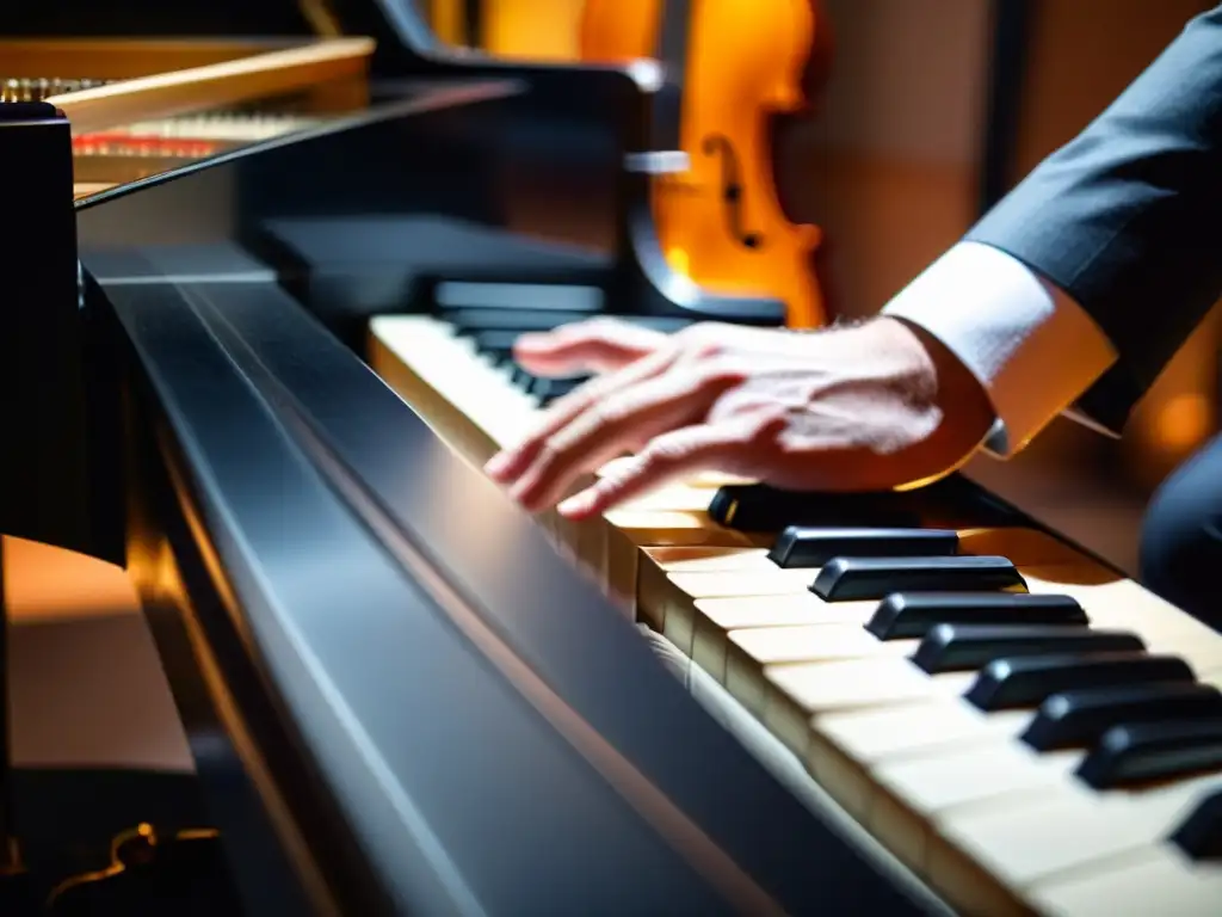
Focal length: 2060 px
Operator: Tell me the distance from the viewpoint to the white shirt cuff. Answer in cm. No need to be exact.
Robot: 78 cm
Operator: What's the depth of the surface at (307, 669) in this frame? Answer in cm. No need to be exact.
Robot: 51 cm
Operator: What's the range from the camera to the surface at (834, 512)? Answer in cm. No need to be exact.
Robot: 74 cm
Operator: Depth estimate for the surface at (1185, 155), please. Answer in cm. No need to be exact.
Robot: 76 cm
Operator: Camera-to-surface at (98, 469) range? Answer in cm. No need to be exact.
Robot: 73 cm
